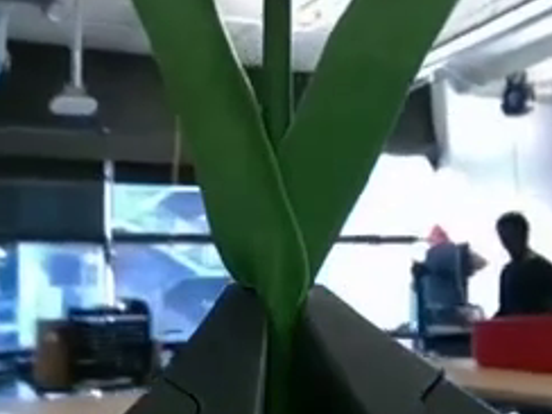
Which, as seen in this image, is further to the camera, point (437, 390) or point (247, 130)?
point (247, 130)

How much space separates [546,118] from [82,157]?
3191 millimetres

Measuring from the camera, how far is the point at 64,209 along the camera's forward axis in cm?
468.2

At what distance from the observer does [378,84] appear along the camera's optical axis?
10.5 cm

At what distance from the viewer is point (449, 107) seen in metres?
5.332

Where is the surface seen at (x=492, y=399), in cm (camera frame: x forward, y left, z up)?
(256.2, -73.0, -65.5)

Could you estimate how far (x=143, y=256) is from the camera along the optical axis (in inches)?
187.29

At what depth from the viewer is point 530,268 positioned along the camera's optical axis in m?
3.949

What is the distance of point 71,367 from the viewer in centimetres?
362.4

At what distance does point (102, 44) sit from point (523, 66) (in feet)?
9.591

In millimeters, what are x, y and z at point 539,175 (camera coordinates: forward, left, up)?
(5109, -1777, 216)

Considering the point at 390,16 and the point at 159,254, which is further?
the point at 159,254

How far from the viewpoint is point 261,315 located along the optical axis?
93mm

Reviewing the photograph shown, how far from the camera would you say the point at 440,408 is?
0.070 m

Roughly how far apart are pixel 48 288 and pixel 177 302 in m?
0.829

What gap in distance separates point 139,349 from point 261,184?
3.841 m

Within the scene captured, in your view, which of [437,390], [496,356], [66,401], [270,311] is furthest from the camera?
[496,356]

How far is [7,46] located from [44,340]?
2.132 m

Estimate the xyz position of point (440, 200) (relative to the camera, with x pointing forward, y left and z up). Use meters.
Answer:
(5.245, -1.138, 0.049)

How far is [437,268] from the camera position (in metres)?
4.000

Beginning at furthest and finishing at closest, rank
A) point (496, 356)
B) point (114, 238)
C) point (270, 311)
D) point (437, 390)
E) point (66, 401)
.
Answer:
1. point (114, 238)
2. point (496, 356)
3. point (66, 401)
4. point (270, 311)
5. point (437, 390)

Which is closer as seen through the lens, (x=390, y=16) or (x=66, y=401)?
(x=390, y=16)
